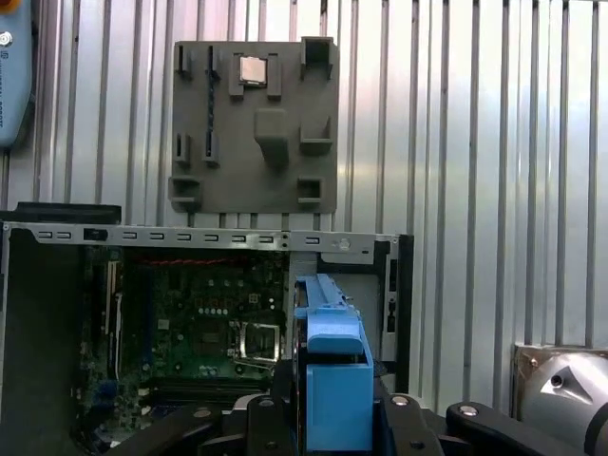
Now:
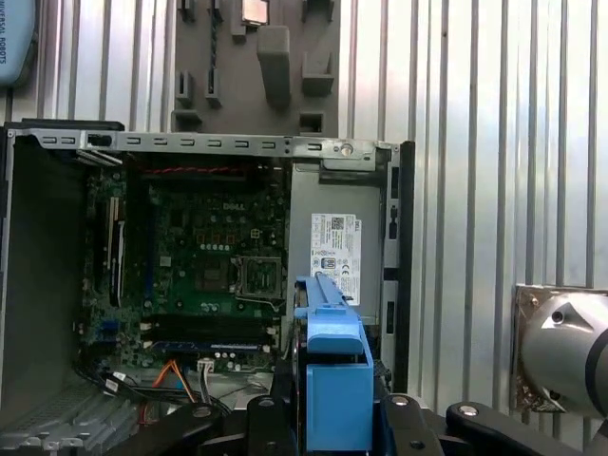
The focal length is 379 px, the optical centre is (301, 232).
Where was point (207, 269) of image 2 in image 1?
[206, 332]
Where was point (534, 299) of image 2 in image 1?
[533, 360]
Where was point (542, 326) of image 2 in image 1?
[541, 390]
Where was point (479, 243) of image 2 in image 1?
[478, 302]
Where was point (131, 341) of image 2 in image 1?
[129, 404]
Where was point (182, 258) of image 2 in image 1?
[181, 321]
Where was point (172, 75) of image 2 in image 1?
[169, 134]
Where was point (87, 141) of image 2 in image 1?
[83, 235]
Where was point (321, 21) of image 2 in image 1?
[320, 79]
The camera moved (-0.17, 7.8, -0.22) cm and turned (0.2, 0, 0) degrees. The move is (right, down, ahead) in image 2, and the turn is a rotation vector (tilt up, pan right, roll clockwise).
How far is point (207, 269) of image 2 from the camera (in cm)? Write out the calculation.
Same point in image 1: (206, 332)
Lens distortion: small
Without the rotation = (206, 332) rotated by (-0.2, 0, 0) degrees = (206, 333)
Parallax in y = 333 - 269 = 64 px
Pixels from centre = 333 - 232 = 101 px
Depth = (focal length × move down - pixels from centre × move ahead) / parallax = (379 × 7.8 - 101 × (-0.22)) / 64 = (2956.2 - (-22.22)) / 64 = 2978.42 / 64 = 46.5 cm
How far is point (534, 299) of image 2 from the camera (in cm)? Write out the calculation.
Same point in image 1: (533, 360)
Lens distortion: small
Without the rotation = (533, 360) rotated by (-0.2, 0, 0) degrees = (533, 361)
Parallax in y = 361 - 299 = 62 px
Pixels from centre = 361 - 232 = 129 px
Depth = (focal length × move down - pixels from centre × move ahead) / parallax = (379 × 7.8 - 129 × (-0.22)) / 62 = (2956.2 - (-28.38)) / 62 = 2984.58 / 62 = 48.1 cm
